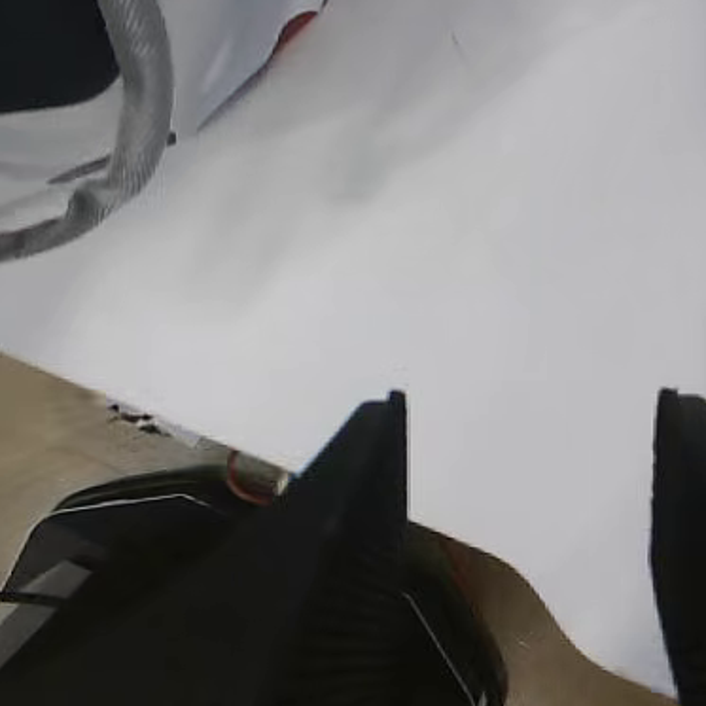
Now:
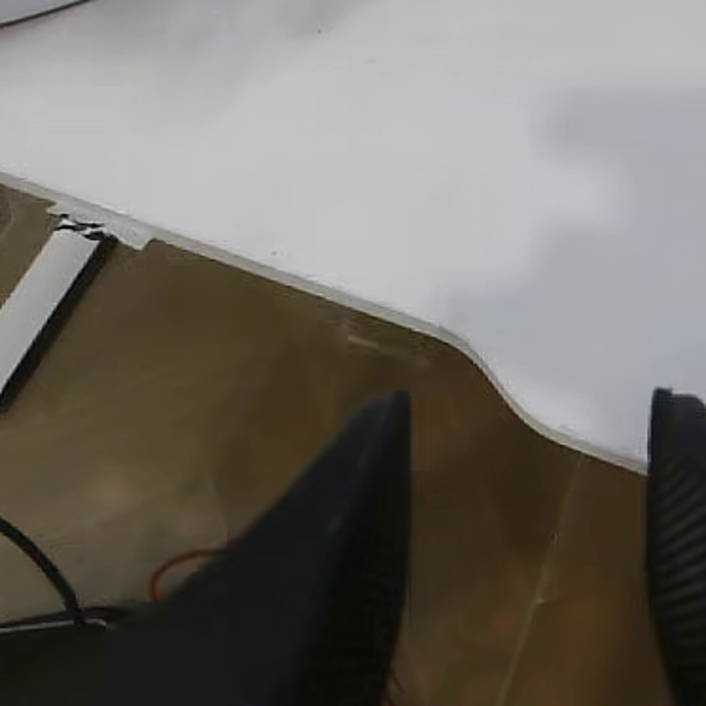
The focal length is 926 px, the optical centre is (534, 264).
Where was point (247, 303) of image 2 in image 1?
hidden
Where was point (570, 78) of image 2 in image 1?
[638, 258]
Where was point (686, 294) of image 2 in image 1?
out of view
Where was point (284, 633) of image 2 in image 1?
on the gripper
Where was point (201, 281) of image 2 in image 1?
hidden
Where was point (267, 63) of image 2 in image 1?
[311, 240]
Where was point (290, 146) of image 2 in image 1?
[343, 346]
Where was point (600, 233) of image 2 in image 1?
hidden
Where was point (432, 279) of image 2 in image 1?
[495, 504]
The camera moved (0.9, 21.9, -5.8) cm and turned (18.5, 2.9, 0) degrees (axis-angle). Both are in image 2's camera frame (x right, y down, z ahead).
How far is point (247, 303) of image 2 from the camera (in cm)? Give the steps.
In image 1: hidden, so can't triangulate
Depth ~ 126.9 cm
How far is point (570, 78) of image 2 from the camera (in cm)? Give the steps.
In image 1: (638, 258)
Lens distortion: small
With the camera's turn undone = (638, 258) rotated by (-18.5, -2.9, 0) degrees = (595, 567)
Parallax in y = 567 - 78 = 489 px
Pixels from centre = 567 - 264 = 303 px
Depth = (focal length * move down - pixels from centre * move ahead) / parallax = (926 * 21.9 - 303 * (-5.8)) / 489 = (20279.4 - (-1757.4)) / 489 = 22036.8 / 489 = 45.1 cm
